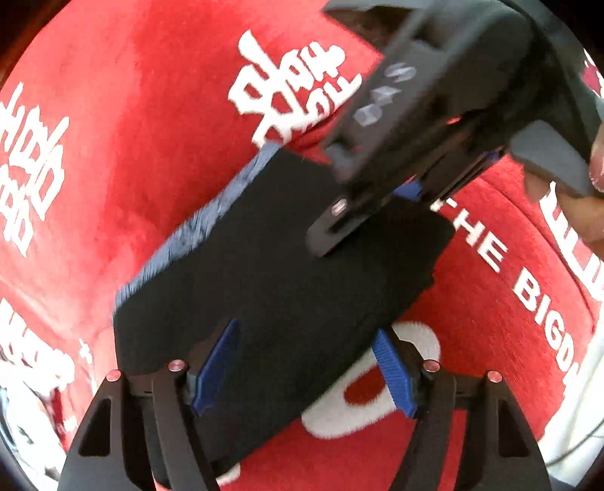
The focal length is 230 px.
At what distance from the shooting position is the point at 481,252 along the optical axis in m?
0.175

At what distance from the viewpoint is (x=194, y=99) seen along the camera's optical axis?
196 millimetres

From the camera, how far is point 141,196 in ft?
0.716

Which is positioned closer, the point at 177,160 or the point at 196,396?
the point at 196,396

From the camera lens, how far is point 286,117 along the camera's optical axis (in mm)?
249

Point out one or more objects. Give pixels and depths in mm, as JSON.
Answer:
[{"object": "red blanket", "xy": [151, 113], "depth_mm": 182}, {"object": "dark pants", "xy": [272, 264], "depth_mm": 154}]

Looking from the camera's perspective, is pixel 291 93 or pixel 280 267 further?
pixel 291 93

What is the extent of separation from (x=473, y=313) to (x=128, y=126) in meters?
0.390

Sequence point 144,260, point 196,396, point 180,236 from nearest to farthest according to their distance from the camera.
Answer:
point 196,396
point 180,236
point 144,260

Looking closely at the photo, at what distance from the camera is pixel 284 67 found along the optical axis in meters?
0.217

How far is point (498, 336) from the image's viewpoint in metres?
0.141

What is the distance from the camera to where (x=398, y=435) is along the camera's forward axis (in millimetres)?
133

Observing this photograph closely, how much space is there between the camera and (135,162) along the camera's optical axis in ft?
0.644

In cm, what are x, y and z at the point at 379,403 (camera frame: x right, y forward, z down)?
(5.8, 14.8, 11.0)

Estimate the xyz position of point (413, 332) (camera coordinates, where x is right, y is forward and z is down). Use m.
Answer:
(0.086, 0.164, 0.058)

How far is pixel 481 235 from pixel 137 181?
0.370 metres

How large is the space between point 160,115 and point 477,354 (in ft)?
1.262

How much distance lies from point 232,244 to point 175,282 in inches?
2.59
